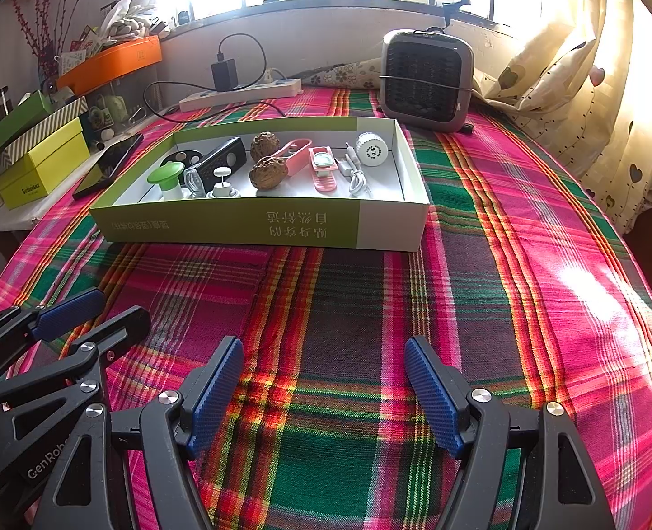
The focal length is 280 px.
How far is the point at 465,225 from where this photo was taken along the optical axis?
0.180 meters

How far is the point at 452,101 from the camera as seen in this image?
26.6cm

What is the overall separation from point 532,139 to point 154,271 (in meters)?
0.555

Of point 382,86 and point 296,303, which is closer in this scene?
point 296,303

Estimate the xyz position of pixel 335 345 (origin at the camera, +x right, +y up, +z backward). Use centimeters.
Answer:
(0.5, -3.7, -12.5)

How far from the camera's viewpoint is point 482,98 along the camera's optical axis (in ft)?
1.293

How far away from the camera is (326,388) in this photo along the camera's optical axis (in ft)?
0.360

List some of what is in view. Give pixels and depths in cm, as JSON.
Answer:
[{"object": "small white pin stand", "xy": [221, 185], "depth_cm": 18.3}, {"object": "shallow green cardboard box", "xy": [251, 231], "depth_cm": 16.0}, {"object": "power strip", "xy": [241, 92], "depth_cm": 44.3}, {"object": "black phone", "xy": [108, 164], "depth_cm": 28.9}, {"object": "grey heater", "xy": [427, 79], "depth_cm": 26.4}]

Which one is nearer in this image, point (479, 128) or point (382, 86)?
point (382, 86)

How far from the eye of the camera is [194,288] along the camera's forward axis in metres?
0.149

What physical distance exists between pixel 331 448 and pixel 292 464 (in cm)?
1.7

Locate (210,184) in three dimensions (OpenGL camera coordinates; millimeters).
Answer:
(-95, 67, -208)

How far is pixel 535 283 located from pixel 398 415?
12.4 centimetres

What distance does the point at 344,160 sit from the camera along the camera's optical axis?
9.50 inches

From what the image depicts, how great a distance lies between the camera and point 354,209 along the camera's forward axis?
142mm

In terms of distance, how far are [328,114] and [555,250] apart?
0.325m

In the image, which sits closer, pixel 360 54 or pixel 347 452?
pixel 347 452

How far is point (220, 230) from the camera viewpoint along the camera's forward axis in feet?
0.527
